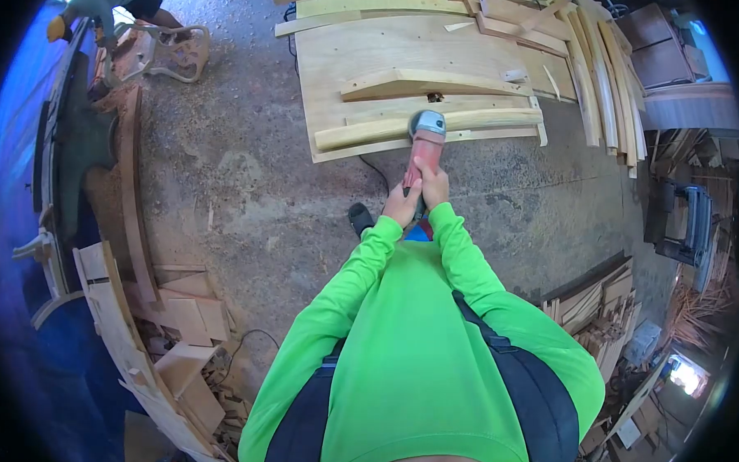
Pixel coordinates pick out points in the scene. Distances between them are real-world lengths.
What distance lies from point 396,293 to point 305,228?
114.3cm

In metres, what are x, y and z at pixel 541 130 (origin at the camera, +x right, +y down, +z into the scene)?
(0.545, -0.313, 0.619)

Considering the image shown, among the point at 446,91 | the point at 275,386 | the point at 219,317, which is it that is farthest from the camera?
the point at 219,317

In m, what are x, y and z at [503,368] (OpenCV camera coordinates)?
(0.132, 0.136, 0.197)

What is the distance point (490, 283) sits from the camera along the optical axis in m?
0.414

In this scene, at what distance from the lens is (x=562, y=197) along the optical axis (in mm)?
1411

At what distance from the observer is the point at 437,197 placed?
49.1cm

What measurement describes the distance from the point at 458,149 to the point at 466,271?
3.780ft

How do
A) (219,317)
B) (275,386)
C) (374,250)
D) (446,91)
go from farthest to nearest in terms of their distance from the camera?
(219,317) → (446,91) → (374,250) → (275,386)

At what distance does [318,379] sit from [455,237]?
34.0 centimetres

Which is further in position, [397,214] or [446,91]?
[446,91]

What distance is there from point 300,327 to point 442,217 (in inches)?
13.04

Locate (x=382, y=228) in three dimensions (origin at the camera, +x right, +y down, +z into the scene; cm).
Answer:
(2.5, -0.5, 48.1)

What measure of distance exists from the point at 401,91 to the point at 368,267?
0.450 m

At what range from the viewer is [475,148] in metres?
1.377

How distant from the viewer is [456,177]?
1.416 metres

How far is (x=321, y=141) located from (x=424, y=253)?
362mm

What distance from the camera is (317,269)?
4.866ft

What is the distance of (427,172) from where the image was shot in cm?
48.8

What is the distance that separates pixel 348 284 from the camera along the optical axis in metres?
0.453

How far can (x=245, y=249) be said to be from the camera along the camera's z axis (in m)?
1.461

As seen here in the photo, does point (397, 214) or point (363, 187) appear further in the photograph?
point (363, 187)

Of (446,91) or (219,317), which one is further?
(219,317)
